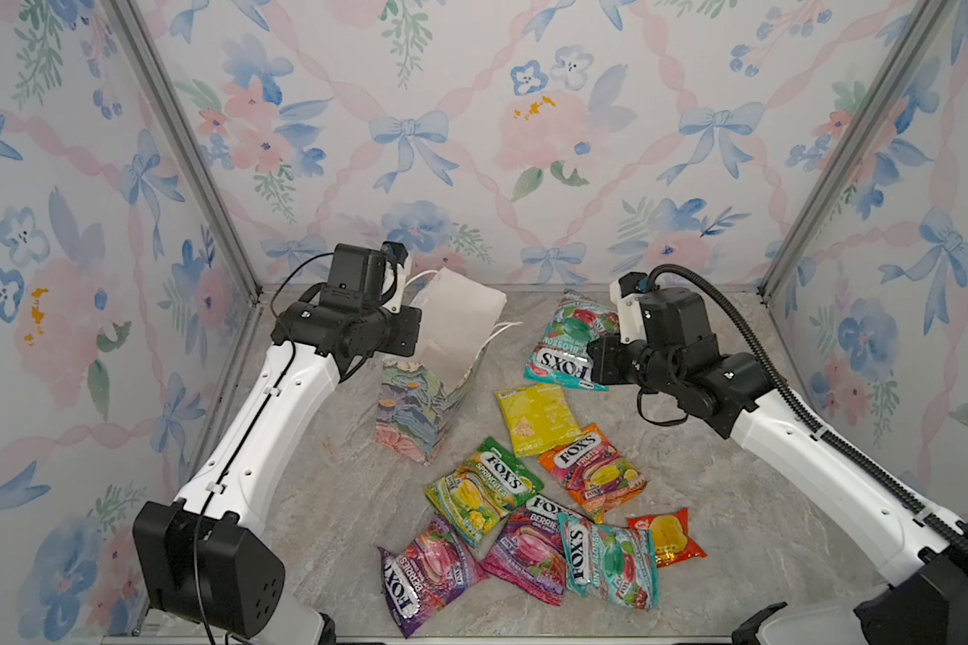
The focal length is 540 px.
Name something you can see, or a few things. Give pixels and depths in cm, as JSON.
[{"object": "green Fox's lemon bag", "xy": [474, 500], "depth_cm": 88.3}]
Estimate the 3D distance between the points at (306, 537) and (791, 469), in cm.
71.2
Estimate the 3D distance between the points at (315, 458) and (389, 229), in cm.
49.7
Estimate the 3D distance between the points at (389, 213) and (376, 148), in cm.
14.6
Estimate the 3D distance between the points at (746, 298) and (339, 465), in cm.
95.2
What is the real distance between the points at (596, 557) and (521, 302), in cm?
58.2
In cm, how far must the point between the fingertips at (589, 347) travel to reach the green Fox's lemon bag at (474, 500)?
31.5
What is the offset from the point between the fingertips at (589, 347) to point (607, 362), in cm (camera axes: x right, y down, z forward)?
0.1, 1.9, -10.6
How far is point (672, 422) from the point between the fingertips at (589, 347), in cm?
17.9
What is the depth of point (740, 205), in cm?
110.3
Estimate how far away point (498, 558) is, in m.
0.84
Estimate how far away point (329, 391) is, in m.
0.55
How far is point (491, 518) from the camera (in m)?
0.87
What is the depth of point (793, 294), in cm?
119.2
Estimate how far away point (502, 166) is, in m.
1.04
